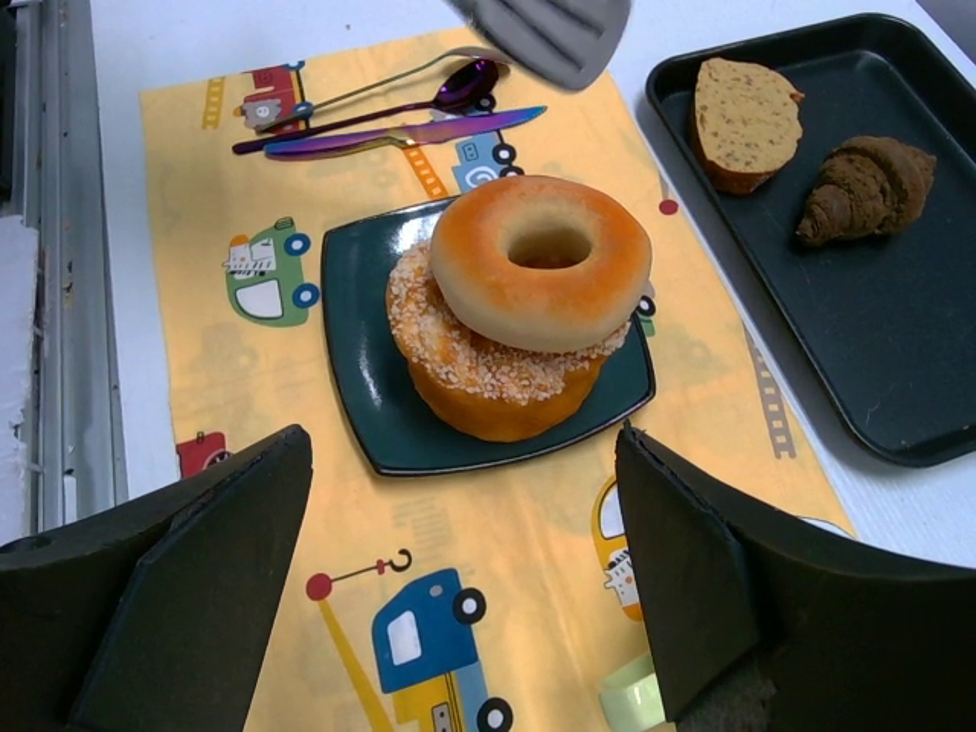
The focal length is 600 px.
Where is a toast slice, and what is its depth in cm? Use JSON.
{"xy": [748, 130], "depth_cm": 42.8}
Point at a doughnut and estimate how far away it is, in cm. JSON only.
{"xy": [540, 263], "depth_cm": 27.5}
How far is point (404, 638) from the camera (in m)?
0.31
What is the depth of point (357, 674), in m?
0.30
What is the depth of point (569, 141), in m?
0.45
